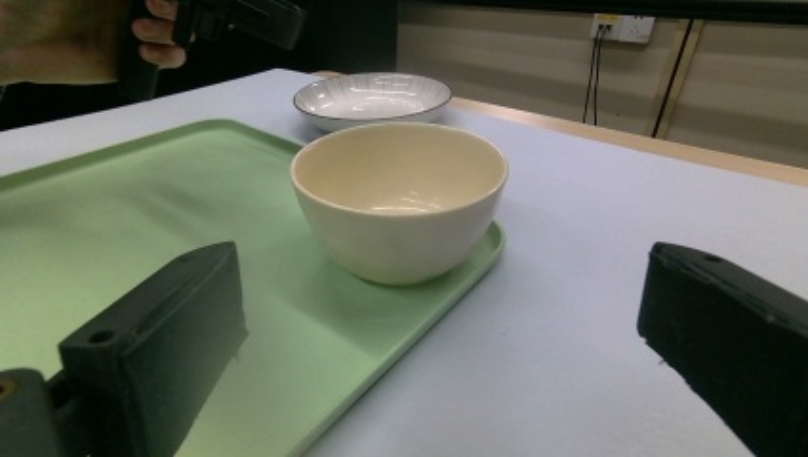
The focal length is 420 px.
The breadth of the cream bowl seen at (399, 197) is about 10.3 centimeters.
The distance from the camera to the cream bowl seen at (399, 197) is 29.8 centimeters.
